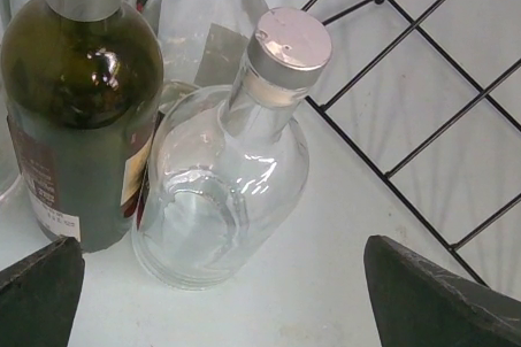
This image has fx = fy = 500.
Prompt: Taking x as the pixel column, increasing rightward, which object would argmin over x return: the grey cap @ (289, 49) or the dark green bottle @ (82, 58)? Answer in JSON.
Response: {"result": "the dark green bottle"}

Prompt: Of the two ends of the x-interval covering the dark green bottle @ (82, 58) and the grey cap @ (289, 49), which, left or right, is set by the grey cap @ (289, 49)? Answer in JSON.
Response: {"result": "right"}

